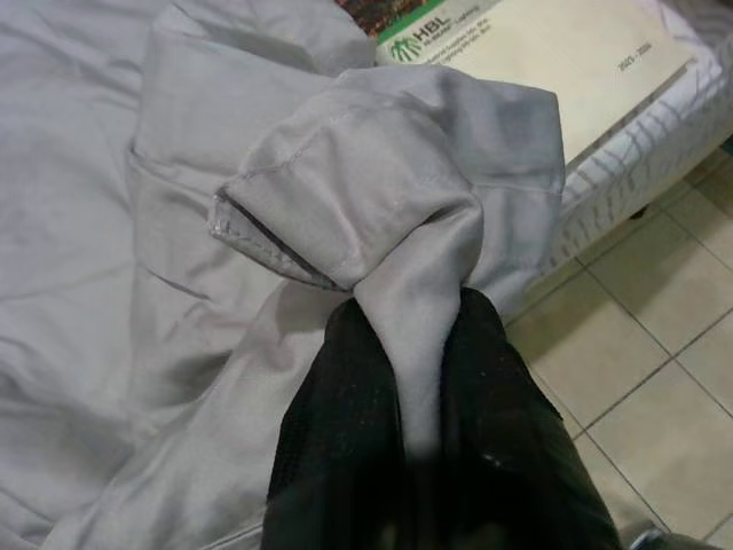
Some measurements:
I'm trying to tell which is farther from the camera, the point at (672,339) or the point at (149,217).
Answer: the point at (672,339)
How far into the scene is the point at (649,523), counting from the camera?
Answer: roughly 669 millimetres
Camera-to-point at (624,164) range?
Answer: roughly 355 millimetres
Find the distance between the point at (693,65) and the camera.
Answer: roughly 363 millimetres
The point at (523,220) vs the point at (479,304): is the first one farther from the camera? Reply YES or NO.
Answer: YES
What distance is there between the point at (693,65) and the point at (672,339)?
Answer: roughly 569 millimetres
